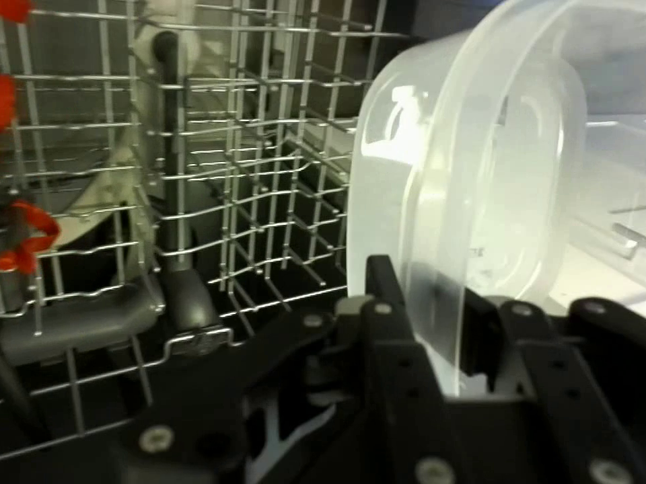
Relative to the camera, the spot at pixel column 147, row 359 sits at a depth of 0.478 m.
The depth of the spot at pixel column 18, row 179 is 0.410 m.
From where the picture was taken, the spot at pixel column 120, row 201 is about 0.481 m away.
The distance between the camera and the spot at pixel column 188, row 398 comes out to 0.094 m.
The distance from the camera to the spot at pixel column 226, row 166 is 0.511 m.
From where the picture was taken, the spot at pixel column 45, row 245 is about 0.426 m away.
